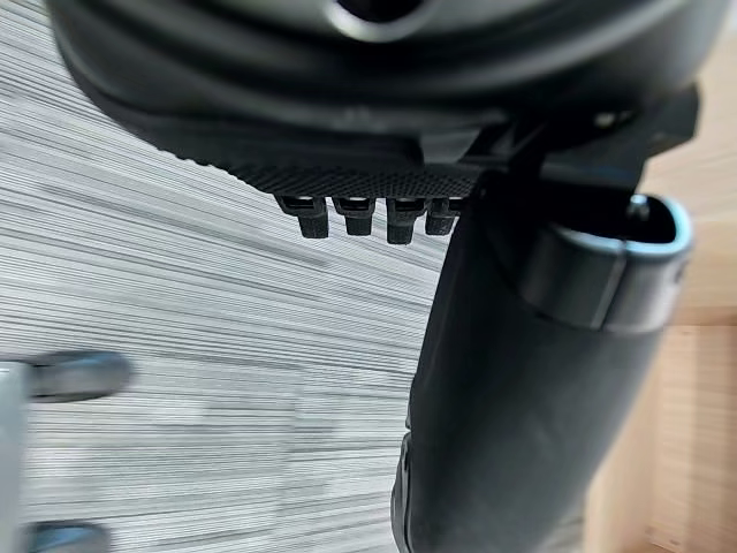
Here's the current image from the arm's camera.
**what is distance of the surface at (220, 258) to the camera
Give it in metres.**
0.590 m.

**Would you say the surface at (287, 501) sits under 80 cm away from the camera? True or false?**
True.

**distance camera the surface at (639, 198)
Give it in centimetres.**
4.7 cm.

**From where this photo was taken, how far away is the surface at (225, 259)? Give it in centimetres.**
59.3 cm.

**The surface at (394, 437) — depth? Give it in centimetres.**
76.5 cm.

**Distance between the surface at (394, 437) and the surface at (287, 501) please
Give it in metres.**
0.250 m.

